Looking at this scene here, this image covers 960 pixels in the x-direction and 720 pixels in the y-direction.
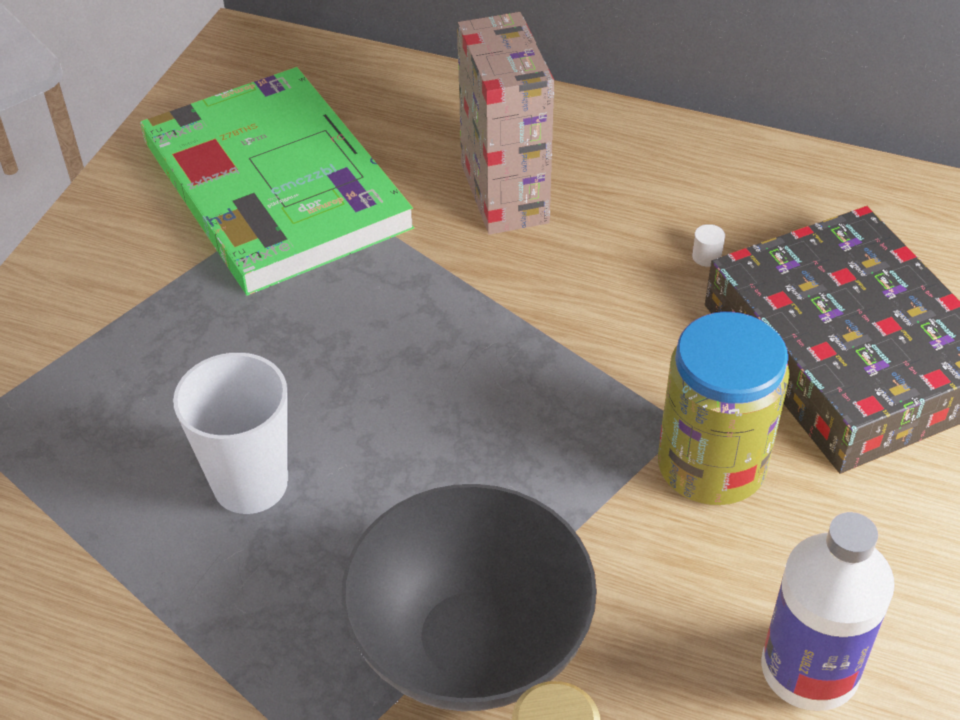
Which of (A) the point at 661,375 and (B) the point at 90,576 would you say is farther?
(A) the point at 661,375

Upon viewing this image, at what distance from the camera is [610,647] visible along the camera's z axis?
102.2 cm

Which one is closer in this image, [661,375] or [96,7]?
[661,375]

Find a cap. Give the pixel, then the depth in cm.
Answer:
[708, 244], 126.1 cm

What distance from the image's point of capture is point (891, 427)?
1105 mm

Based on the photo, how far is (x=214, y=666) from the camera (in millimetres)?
1016

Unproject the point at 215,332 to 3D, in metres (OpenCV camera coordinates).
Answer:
(-0.231, -0.024, 1.235)

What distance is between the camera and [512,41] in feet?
4.05

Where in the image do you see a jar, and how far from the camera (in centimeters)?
(722, 407), 101.4 centimeters

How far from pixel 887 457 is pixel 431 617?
0.39 m

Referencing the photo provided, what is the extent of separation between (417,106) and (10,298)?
1.466 feet

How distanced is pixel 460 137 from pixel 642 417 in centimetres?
35.6

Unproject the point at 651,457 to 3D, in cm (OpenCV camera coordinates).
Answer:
(13.8, 7.9, 113.7)

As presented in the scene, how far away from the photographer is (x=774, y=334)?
1037mm

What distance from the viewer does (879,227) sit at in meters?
1.23

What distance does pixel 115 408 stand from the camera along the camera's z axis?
3.866 ft

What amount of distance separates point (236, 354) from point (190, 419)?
60 millimetres

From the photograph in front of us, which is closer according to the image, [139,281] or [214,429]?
[214,429]

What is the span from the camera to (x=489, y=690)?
3.253 feet
